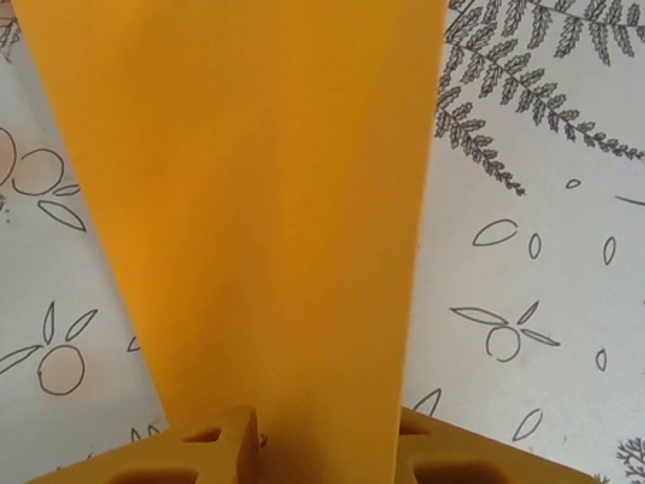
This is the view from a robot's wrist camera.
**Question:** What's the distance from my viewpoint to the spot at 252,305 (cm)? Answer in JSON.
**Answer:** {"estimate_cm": 9.6}

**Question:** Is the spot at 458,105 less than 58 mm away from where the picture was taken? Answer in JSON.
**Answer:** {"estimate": false}

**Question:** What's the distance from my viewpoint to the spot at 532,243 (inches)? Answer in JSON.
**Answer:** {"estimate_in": 4.4}

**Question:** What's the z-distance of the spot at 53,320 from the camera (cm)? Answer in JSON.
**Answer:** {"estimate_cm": 9.7}

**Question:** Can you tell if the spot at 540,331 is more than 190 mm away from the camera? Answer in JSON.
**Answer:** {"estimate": false}

